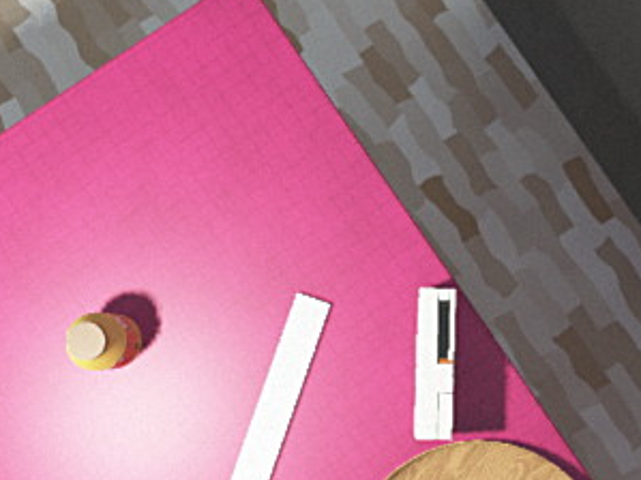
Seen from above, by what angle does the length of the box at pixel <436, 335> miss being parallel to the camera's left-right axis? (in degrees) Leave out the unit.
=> 88
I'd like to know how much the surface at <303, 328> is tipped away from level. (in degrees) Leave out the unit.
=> 0
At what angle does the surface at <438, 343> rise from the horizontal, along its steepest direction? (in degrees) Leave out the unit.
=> 0
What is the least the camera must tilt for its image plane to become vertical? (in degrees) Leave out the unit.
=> 85
